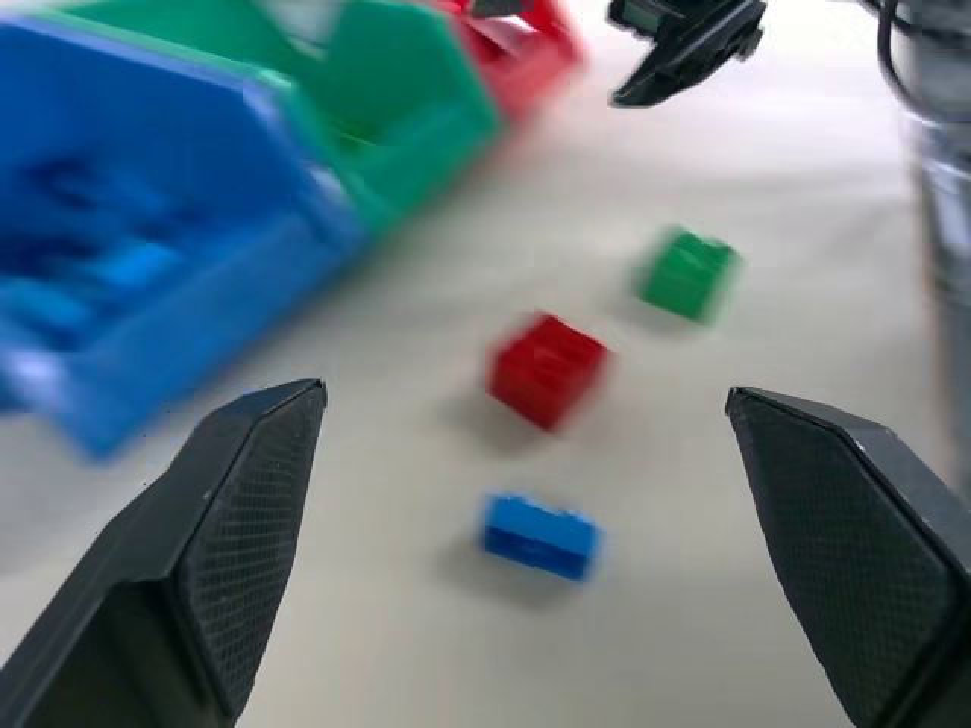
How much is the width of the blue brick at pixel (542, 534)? 0.017 m
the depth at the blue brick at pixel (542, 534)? 0.161 m
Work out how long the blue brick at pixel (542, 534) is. 0.031 m
